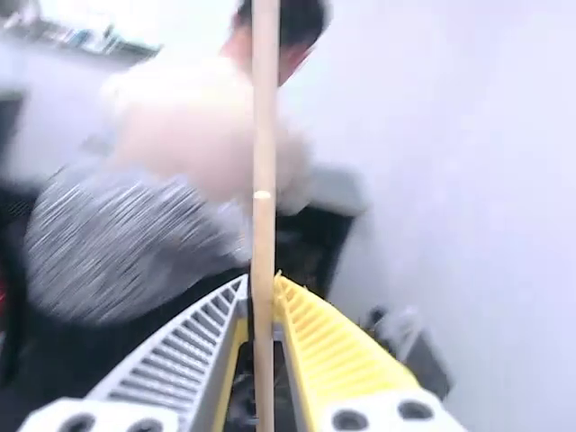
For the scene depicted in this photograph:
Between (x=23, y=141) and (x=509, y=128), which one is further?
(x=23, y=141)

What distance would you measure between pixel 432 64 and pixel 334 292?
940mm

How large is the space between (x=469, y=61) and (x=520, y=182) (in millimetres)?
511

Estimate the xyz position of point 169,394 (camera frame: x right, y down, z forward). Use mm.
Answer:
(-22, 37, 82)

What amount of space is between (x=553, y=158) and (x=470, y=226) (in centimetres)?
30.1

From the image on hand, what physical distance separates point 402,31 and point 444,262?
817mm

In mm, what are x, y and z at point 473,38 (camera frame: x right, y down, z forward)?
(633, -556, 1328)

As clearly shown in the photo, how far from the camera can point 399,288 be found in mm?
1498

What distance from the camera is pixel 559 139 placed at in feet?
3.056

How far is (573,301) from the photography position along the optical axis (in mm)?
817

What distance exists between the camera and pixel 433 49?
1.415 meters

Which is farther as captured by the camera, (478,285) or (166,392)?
(478,285)

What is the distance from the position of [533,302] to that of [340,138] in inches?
35.15

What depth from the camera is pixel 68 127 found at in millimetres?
1581

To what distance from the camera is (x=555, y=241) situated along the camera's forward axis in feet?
2.908

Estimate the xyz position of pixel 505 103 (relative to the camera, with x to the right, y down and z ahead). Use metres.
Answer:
(0.625, -0.292, 1.130)

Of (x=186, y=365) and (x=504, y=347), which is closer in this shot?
(x=186, y=365)

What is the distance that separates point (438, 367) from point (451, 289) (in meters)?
0.231

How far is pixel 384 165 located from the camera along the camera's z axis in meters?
1.544

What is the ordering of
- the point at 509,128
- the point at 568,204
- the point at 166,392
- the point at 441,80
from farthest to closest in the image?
the point at 441,80 → the point at 509,128 → the point at 568,204 → the point at 166,392

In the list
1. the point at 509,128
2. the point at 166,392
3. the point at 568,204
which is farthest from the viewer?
the point at 509,128

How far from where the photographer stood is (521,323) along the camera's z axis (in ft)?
3.070

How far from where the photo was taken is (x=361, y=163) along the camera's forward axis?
1.578 m
